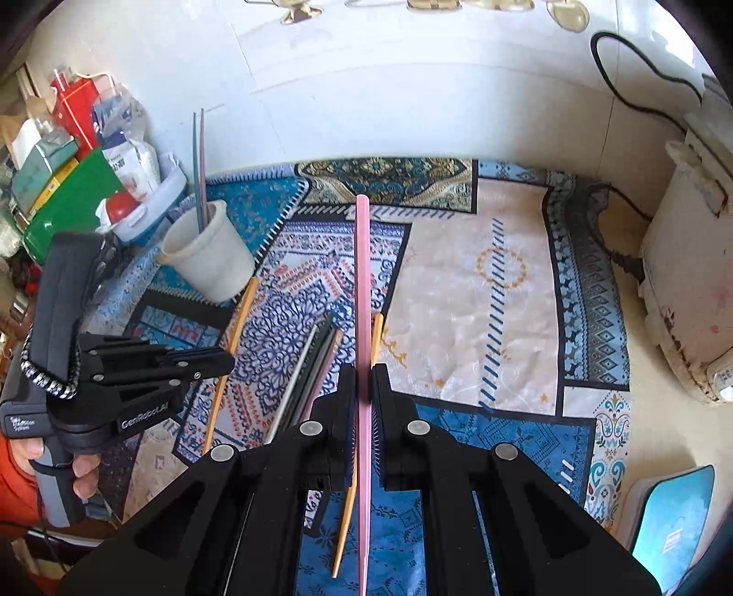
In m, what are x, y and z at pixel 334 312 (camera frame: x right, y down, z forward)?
(-0.024, 0.009, 0.280)

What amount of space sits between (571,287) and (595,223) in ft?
0.31

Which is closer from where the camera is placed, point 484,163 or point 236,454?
point 236,454

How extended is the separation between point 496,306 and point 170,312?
40.9 cm

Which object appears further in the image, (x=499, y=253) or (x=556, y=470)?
(x=499, y=253)

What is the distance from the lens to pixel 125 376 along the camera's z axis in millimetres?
119

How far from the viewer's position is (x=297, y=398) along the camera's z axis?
235 mm

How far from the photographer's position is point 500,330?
23.2 cm

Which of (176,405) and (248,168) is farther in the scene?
(248,168)

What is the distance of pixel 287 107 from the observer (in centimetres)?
31.4

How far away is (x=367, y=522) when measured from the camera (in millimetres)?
107

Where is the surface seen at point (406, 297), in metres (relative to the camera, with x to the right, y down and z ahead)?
(0.046, -0.005, 0.271)

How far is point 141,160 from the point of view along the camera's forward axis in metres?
0.33

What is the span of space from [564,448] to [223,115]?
0.59 metres

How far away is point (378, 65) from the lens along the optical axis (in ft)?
0.77

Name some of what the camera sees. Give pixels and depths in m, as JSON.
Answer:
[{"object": "pink chopstick", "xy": [362, 284], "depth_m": 0.128}]

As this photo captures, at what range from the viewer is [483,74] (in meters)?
0.20

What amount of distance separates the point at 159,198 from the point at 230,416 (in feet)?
1.30
